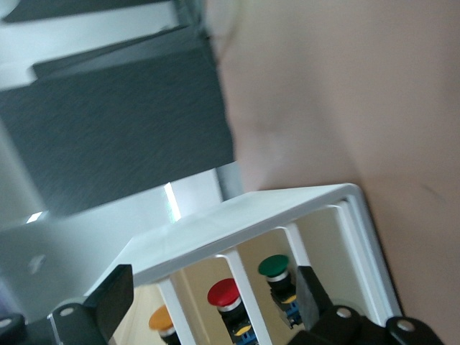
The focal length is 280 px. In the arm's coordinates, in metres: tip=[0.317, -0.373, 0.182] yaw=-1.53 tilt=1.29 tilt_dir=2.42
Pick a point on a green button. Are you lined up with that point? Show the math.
Green button: at (273, 268)
Spot straight below the gripper: (445, 181)
Error right in the picture ≈ -0.043 m
Error up in the picture ≈ -0.152 m
Picture right, in the arm's axes = (cos(yaw), sin(yaw)) = (cos(-1.53), sin(-1.53)) = (0.041, -0.999)
Picture up, in the arm's axes = (-sin(yaw), cos(yaw)) = (0.999, 0.041)
Move = error right × picture right + error up × picture up = -0.043 × (0.041, -0.999) + (-0.152) × (0.999, 0.041) = (-0.154, 0.037) m
Target = tip + move = (0.317, -0.373) + (-0.154, 0.037) = (0.163, -0.336) m
Distance to move = √((-0.154)² + 0.037²) = 0.158 m
Lined up (within 0.02 m)? 0.158 ≥ 0.02, so no
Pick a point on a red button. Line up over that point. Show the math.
Red button: at (223, 294)
Spot straight below the gripper: (445, 181)
Error right in the picture ≈ -0.035 m
Error up in the picture ≈ -0.138 m
Picture right, in the arm's axes = (cos(yaw), sin(yaw)) = (cos(-1.53), sin(-1.53)) = (0.041, -0.999)
Picture up, in the arm's axes = (-sin(yaw), cos(yaw)) = (0.999, 0.041)
Move = error right × picture right + error up × picture up = -0.035 × (0.041, -0.999) + (-0.138) × (0.999, 0.041) = (-0.139, 0.029) m
Target = tip + move = (0.317, -0.373) + (-0.139, 0.029) = (0.178, -0.344) m
Distance to move = √((-0.139)² + 0.029²) = 0.142 m
Lined up before the move (within 0.02 m)? 0.142 ≥ 0.02, so no
